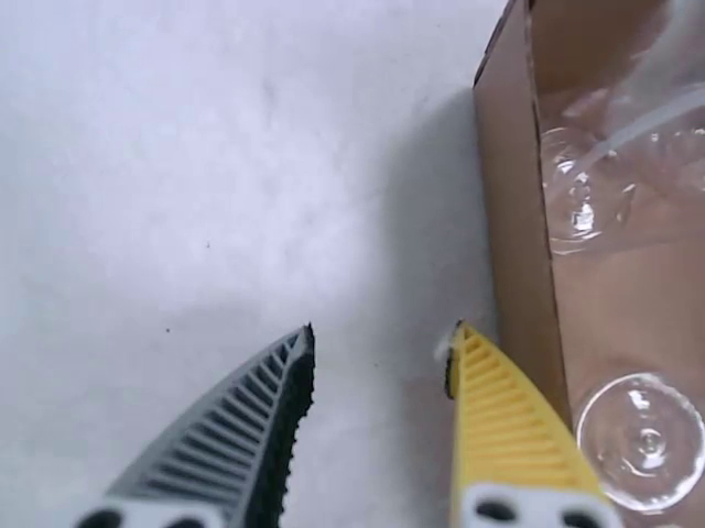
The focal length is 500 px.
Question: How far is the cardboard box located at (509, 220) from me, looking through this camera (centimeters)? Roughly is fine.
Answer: 13 centimeters

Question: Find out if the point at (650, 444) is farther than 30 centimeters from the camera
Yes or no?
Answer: no

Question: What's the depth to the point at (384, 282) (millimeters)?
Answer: 160 millimeters

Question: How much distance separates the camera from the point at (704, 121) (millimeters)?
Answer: 157 millimeters

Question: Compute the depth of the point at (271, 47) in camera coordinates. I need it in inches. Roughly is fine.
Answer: 6 inches

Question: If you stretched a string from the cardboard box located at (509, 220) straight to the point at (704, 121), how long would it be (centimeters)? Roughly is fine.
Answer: 8 centimeters

